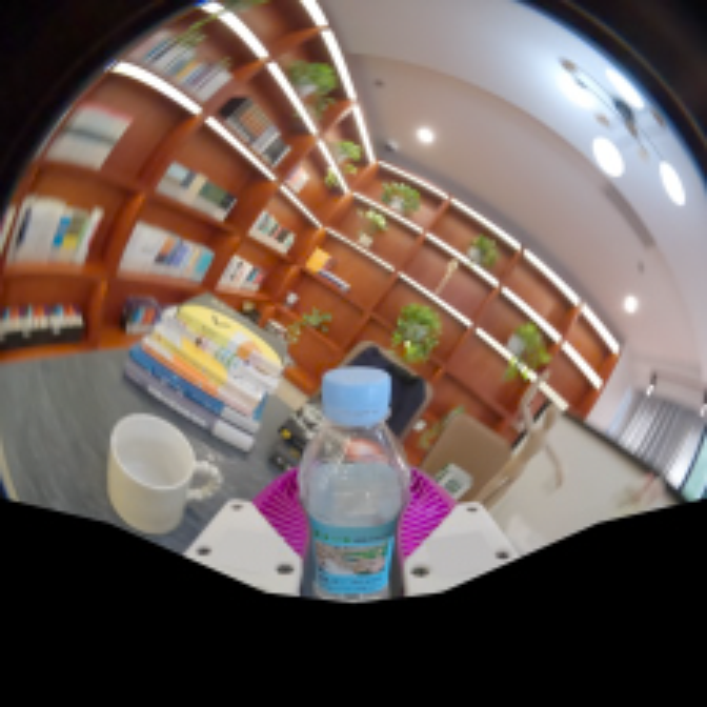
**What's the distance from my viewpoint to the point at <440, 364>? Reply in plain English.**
The point at <440, 364> sits 231.1cm from the camera.

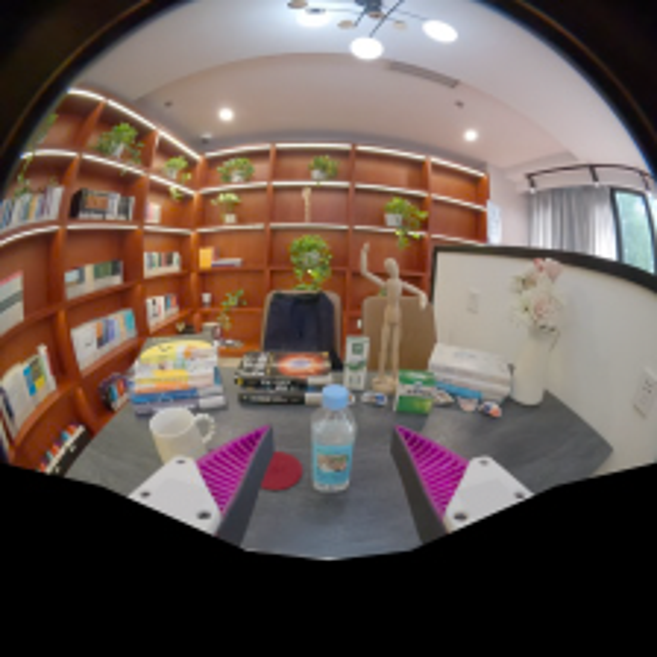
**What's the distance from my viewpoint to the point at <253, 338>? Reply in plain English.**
The point at <253, 338> sits 268.5cm from the camera.

